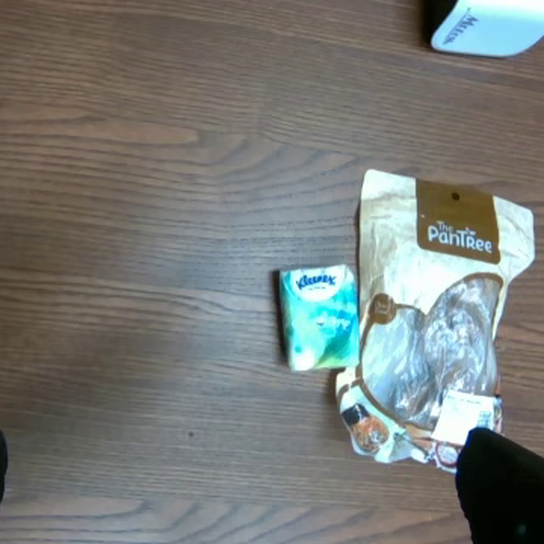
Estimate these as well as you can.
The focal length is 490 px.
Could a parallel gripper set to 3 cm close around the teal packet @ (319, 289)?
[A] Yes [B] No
B
